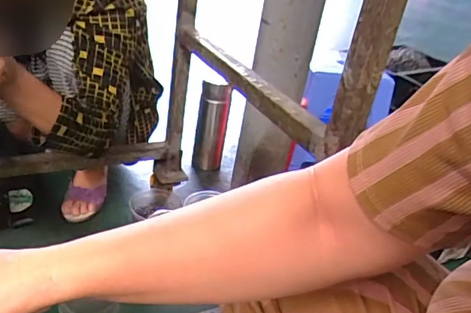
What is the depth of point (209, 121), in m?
1.209
